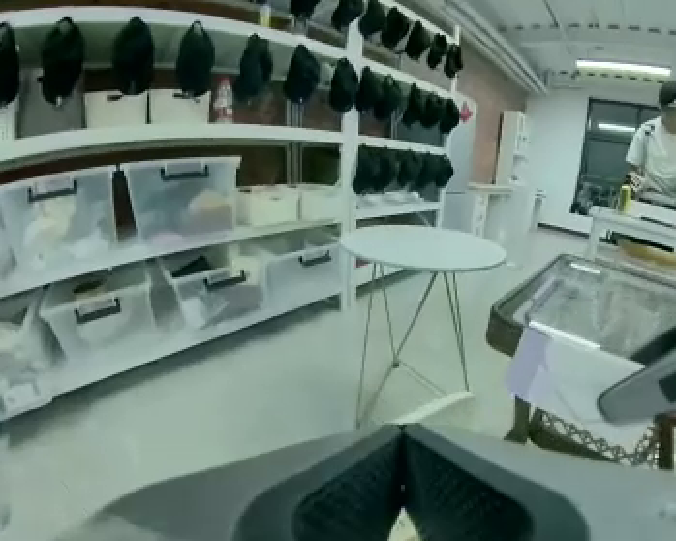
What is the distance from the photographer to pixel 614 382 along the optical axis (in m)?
0.143

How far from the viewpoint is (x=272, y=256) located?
133.8cm

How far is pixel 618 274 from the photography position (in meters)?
0.638

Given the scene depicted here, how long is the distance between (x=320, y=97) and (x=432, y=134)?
0.882 metres

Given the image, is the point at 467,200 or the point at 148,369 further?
the point at 467,200

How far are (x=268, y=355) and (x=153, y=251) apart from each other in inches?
27.30

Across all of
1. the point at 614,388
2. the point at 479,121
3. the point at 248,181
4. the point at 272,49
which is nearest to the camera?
the point at 614,388

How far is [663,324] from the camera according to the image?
15.15 inches

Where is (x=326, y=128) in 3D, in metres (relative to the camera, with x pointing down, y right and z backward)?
(-1.006, -0.104, -1.997)

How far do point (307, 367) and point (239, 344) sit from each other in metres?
0.409

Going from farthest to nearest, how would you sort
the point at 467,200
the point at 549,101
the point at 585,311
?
the point at 549,101
the point at 467,200
the point at 585,311

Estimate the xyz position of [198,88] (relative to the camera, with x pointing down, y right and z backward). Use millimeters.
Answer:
(-659, -527, -961)

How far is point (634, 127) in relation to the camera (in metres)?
2.898

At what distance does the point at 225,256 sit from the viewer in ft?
4.656

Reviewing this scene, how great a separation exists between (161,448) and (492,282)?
2380 millimetres

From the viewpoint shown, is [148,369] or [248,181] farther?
[248,181]

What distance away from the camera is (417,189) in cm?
210.8

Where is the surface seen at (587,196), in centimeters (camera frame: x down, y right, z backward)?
(-131.1, 411.4, -374.8)

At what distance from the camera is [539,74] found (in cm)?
362.2

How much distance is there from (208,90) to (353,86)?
67.1 centimetres

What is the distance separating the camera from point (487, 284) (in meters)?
2.174

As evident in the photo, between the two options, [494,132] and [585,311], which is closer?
[585,311]

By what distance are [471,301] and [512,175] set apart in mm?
3126
